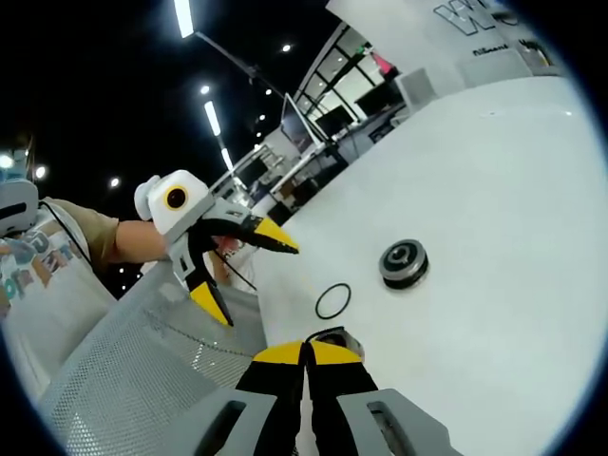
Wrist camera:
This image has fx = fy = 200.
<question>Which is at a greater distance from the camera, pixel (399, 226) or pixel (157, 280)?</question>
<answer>pixel (157, 280)</answer>
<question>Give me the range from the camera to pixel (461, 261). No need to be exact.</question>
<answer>roughly 5 inches</answer>
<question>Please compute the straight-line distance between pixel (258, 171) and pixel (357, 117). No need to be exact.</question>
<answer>roughly 78 inches</answer>
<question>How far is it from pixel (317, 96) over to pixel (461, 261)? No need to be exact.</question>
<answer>roughly 167 inches</answer>
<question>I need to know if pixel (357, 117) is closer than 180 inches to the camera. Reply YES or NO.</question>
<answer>YES</answer>
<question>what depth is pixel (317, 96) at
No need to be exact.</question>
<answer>roughly 126 inches</answer>
